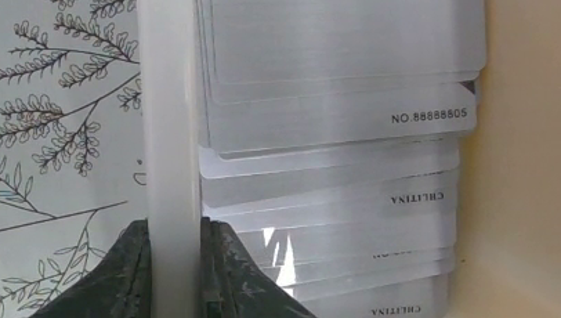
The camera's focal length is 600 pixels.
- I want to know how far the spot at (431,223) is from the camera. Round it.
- 21 cm
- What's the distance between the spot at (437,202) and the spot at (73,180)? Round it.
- 12 cm
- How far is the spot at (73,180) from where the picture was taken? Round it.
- 19 cm
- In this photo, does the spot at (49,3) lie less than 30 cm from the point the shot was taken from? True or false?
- true
